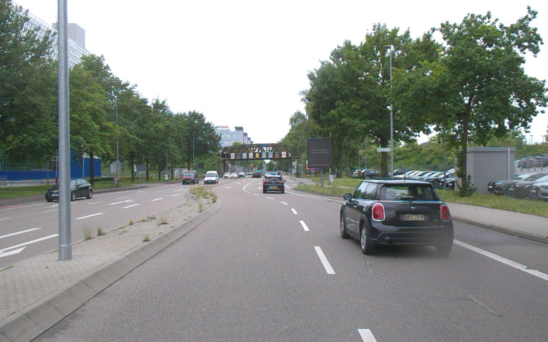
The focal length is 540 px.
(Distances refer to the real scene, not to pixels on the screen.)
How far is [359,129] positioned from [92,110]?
33043mm

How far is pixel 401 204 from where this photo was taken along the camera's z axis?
9206 millimetres

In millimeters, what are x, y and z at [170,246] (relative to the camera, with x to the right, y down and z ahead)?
(-2057, 1448, 10792)

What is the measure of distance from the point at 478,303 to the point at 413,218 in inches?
107

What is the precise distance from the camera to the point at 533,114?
82.8 ft

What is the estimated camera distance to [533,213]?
57.2ft

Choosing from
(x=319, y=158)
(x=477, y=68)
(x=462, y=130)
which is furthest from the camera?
(x=319, y=158)

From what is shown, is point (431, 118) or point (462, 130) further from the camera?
point (431, 118)

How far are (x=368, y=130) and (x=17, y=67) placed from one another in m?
30.3

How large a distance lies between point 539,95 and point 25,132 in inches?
1611

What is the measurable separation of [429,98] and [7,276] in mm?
22232

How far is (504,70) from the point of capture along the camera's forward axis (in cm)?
2325

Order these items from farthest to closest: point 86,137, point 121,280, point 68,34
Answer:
point 86,137, point 68,34, point 121,280

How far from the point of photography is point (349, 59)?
45.0 m

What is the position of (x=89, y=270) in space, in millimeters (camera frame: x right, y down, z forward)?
(-2483, 1281, 7317)

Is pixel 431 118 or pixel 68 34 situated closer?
pixel 68 34

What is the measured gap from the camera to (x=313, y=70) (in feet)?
157

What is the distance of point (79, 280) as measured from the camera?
21.6 ft

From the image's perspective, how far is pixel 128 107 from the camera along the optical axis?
70.2 m

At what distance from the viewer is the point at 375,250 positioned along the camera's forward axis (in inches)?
370

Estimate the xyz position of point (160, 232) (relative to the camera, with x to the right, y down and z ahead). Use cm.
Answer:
(-249, 129, 1191)

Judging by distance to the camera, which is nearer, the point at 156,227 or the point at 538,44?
the point at 156,227

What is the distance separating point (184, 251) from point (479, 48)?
1997 centimetres
